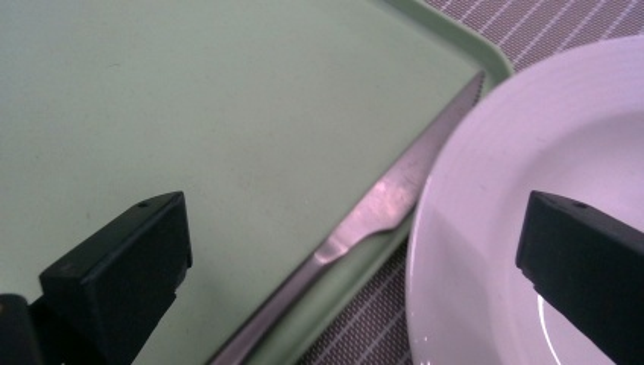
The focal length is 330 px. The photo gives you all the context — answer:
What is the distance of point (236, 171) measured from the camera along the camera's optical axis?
0.170m

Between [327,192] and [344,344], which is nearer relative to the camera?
[344,344]

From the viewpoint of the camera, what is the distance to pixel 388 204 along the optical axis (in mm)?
157

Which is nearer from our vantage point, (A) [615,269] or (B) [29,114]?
(A) [615,269]

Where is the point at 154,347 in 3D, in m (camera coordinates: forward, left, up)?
(0.146, 0.074, -0.073)

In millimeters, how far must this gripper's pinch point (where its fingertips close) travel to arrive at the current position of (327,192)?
51

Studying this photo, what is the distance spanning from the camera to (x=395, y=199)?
0.515 feet

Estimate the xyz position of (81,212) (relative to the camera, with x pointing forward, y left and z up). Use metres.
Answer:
(0.170, 0.125, -0.016)

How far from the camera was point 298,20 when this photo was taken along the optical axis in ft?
0.646

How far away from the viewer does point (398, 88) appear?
0.581ft

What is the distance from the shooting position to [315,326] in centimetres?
14.0

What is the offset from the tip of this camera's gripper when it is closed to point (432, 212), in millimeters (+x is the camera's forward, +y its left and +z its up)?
(11, -33, -5)

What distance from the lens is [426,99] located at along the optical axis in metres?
0.174

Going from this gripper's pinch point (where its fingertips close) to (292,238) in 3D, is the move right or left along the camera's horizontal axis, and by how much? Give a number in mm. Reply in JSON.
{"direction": "left", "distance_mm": 23}

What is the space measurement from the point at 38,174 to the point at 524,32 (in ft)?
0.919

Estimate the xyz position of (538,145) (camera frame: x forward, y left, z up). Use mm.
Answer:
(133, -88, 15)

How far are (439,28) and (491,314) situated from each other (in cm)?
14.5

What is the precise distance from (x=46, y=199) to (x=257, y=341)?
0.136 m

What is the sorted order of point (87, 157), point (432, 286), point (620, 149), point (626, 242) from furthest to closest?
point (87, 157)
point (620, 149)
point (432, 286)
point (626, 242)

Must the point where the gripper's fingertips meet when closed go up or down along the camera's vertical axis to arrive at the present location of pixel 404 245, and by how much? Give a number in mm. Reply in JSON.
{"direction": "down", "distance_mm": 23}

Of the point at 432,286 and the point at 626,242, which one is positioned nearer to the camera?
the point at 626,242

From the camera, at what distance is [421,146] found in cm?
16.5

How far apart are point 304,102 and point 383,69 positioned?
0.155 ft

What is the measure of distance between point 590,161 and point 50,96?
286 mm

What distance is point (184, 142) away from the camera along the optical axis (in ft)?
0.584

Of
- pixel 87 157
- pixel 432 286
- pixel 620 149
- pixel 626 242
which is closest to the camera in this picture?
pixel 626 242

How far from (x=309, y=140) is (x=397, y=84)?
5.7cm
